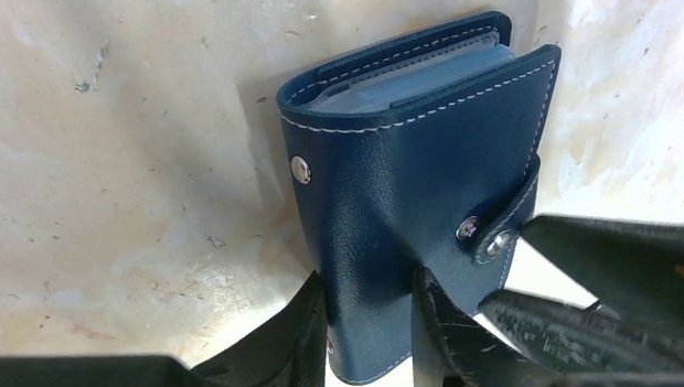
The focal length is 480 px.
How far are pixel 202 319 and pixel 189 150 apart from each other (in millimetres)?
55

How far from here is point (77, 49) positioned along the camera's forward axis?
92mm

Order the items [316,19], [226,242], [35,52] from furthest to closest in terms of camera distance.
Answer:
[226,242] > [316,19] > [35,52]

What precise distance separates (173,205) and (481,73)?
7.9 centimetres

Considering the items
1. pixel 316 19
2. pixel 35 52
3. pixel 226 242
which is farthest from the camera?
pixel 226 242

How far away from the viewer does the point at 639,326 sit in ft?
0.366

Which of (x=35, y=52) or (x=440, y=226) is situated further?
(x=440, y=226)

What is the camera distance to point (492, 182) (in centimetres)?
13.5

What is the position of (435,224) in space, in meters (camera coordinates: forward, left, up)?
(0.130, -0.026, -0.009)

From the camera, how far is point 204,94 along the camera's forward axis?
0.107 m

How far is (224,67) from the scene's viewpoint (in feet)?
0.348

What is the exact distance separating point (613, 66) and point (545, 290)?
0.398ft

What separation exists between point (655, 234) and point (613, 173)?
0.096 m

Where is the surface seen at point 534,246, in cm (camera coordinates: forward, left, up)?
(15.5, -6.5, -1.8)

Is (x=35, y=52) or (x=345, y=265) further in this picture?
(x=345, y=265)

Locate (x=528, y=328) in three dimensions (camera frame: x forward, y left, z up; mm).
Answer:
(126, -52, -37)

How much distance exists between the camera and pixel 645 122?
0.202 meters

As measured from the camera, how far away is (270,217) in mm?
133

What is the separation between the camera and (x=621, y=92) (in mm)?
181

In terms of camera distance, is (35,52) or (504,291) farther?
(504,291)

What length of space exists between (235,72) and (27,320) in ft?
0.250

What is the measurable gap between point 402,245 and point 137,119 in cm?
6.9

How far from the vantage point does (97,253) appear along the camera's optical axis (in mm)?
115
